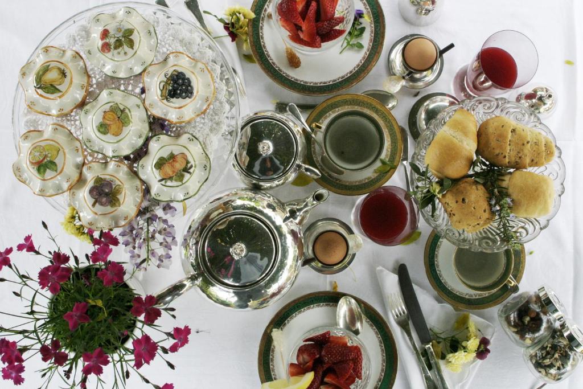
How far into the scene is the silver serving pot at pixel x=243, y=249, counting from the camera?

61.9 cm

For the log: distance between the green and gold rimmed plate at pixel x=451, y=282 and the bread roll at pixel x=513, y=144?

25.2 cm

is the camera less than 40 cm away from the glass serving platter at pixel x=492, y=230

no

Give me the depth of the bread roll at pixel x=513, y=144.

56.8 cm

